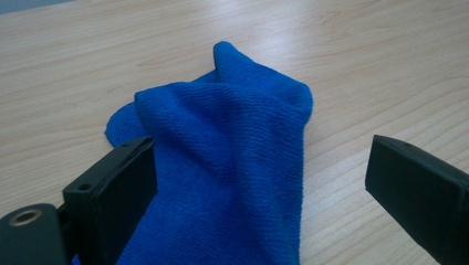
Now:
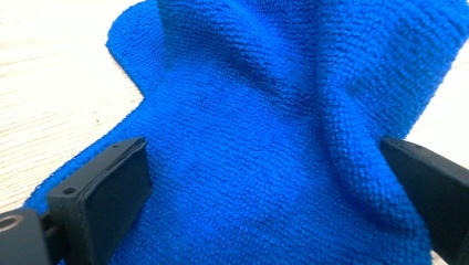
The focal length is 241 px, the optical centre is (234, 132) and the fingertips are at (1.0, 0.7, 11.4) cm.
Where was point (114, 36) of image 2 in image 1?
[111, 128]
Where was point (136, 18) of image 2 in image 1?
[127, 115]
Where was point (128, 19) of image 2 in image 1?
[121, 115]
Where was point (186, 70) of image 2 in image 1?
[160, 154]
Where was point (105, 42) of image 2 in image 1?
[104, 131]
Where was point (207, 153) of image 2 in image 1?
[170, 212]
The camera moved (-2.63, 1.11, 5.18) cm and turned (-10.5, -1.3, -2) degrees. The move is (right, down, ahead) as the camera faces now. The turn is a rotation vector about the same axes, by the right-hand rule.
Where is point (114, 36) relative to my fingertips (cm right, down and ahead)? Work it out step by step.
Match in image 1: (111, 128)
Lens distortion: small
Without the rotation = (111, 128) rotated by (10.5, 1.3, 2) degrees = (116, 79)
Shift in y = 79 - 36 = 43 px
Pixels from centre = 79 - 132 = -53 px
Depth = (focal length * move down - pixels from centre * move ahead) / shift = (241 * 1.11 - (-53) * 5.18) / 43 = (267.51 - (-274.54)) / 43 = 542.05 / 43 = 12.6 cm
Right of the camera = (x - centre x) * depth / focal length = (114 - 234) * 12.6 / 241 = -6.3 cm
Down from the camera = (y - centre y) * depth / focal length = (36 - 132) * 12.6 / 241 = -5.0 cm
Offset = (right, down, depth) - fingertips = (-6.3, -5.0, 12.6) - (1.0, 0.7, 11.4) = (-7.3, -5.7, 1.2) cm
Between the fingers? no
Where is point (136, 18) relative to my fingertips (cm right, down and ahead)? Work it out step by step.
Match in image 1: (127, 115)
Lens distortion: small
Without the rotation = (127, 115) rotated by (10.5, 1.3, 2) degrees = (132, 66)
Shift in y = 66 - 18 = 48 px
Pixels from centre = 66 - 132 = -66 px
Depth = (focal length * move down - pixels from centre * move ahead) / shift = (241 * 1.11 - (-66) * 5.18) / 48 = (267.51 - (-341.88)) / 48 = 609.39 / 48 = 12.7 cm
Right of the camera = (x - centre x) * depth / focal length = (136 - 234) * 12.7 / 241 = -5.2 cm
Down from the camera = (y - centre y) * depth / focal length = (18 - 132) * 12.7 / 241 = -6.0 cm
Offset = (right, down, depth) - fingertips = (-5.2, -6.0, 12.7) - (1.0, 0.7, 11.4) = (-6.2, -6.7, 1.3) cm
Between the fingers? no
